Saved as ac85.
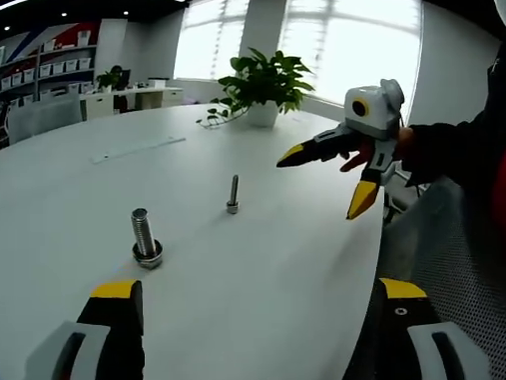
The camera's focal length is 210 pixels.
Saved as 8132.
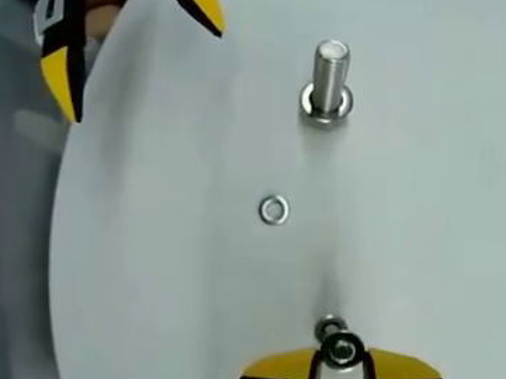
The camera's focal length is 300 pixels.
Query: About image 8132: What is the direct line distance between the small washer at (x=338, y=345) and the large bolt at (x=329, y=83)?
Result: 0.14 m
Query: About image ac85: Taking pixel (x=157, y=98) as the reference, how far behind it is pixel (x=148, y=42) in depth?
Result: 1.20 m
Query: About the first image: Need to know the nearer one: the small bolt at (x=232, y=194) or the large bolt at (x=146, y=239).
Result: the large bolt
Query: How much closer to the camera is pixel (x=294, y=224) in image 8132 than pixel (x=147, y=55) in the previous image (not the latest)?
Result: 4.02 m
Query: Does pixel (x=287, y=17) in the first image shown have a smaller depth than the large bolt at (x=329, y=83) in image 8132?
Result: no
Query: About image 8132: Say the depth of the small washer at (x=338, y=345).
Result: 0.11 m
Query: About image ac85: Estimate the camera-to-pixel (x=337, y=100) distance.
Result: 2.21 m
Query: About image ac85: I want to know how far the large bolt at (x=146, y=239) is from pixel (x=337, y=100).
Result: 2.56 m
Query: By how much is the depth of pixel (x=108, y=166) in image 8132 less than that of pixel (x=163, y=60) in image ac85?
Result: 3.73 m
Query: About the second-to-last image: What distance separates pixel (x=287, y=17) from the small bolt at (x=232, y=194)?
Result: 3.04 m
